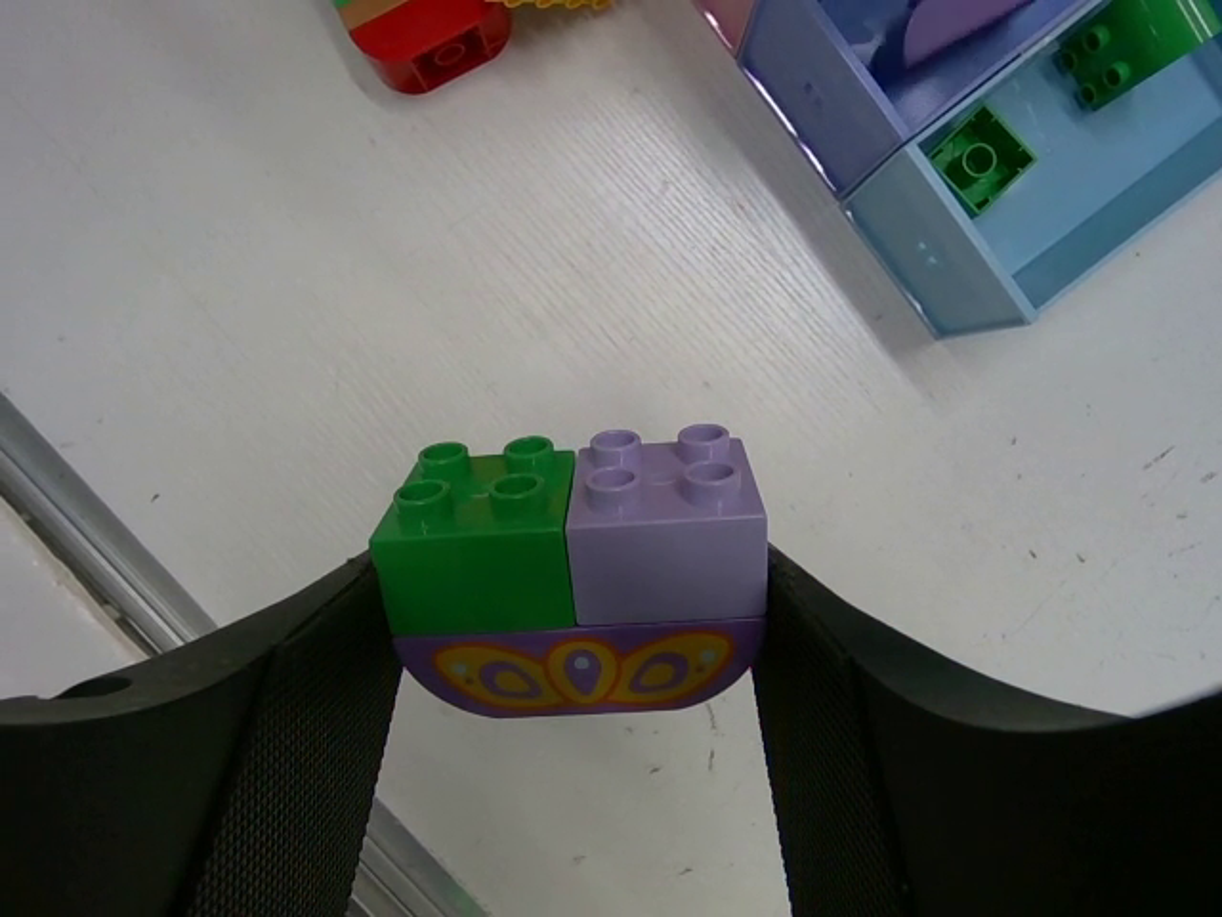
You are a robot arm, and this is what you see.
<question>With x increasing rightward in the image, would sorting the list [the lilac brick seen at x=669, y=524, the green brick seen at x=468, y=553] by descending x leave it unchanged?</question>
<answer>yes</answer>
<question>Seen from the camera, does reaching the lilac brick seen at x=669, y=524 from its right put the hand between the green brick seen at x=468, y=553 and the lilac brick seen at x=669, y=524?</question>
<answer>no</answer>
